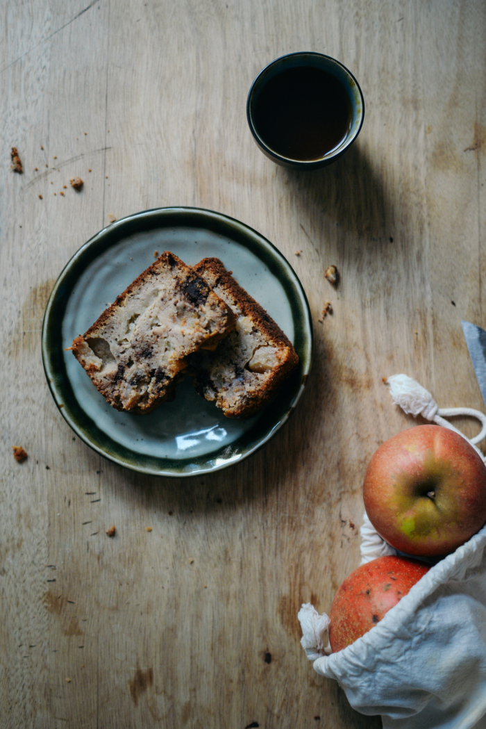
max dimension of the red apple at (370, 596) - 0.067 m
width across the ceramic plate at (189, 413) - 0.170 m
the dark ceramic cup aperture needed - 0.072 m
